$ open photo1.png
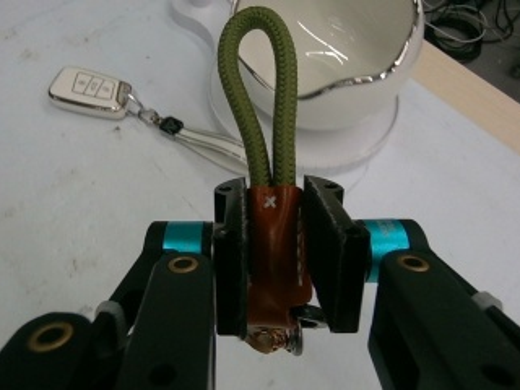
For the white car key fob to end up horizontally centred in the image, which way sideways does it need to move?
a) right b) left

a

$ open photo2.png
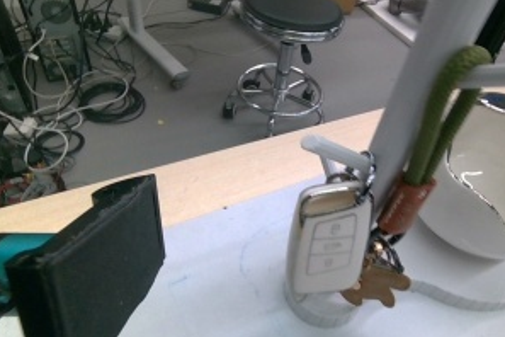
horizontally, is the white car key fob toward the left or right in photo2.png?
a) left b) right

b

